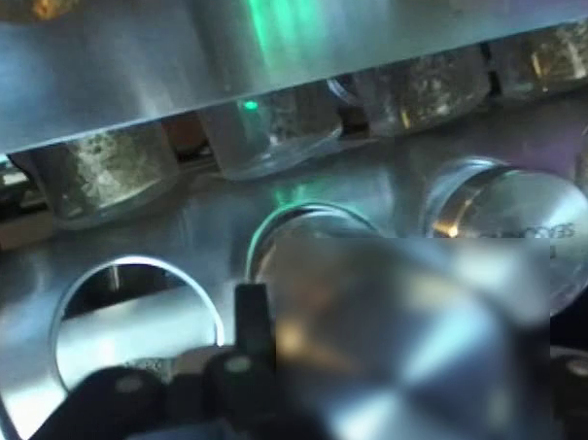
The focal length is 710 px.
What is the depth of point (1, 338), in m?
0.190
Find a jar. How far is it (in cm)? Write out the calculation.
Location: (420, 91)
Opposite edges: (362, 107), (488, 77)
Apparent size = √((488 - 362)² + (107 - 77)²) = 130 px
Real size ≈ 4.6 cm
Depth = focal length × real size / apparent size = 710 × 4.6 / 130 = 25.1 cm
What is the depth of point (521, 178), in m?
0.204
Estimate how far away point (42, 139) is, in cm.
19.0
